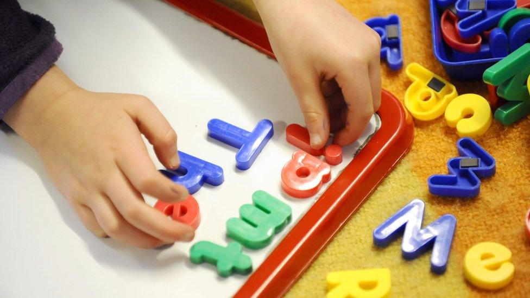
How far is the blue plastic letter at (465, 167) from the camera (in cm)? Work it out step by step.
Opposite edges: (474, 140), (432, 194)
True size ≈ 3.8 cm
Size in the image = √((474 - 432)² + (194 - 140)²) = 68 px
Focal length ≈ 1370 px
Distance from the camera = focal length · true size / size in the image = 1370 · 3.8 / 68 = 76.6 cm
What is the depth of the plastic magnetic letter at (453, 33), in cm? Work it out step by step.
Opposite edges: (440, 18), (479, 50)
True size ≈ 3.0 cm
Size in the image = √((479 - 440)² + (50 - 18)²) = 50 px
Distance from the camera = focal length · true size / size in the image = 1370 · 3.0 / 50 = 82.2 cm
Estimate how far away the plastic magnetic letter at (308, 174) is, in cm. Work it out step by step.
Opposite edges: (280, 174), (331, 174)
True size ≈ 2.8 cm
Size in the image = 331 - 280 = 51 px
Distance from the camera = focal length · true size / size in the image = 1370 · 2.8 / 51 = 75.2 cm
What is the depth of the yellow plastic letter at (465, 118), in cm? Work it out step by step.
Opposite edges: (444, 115), (491, 115)
True size ≈ 2.7 cm
Size in the image = 491 - 444 = 47 px
Distance from the camera = focal length · true size / size in the image = 1370 · 2.7 / 47 = 78.7 cm
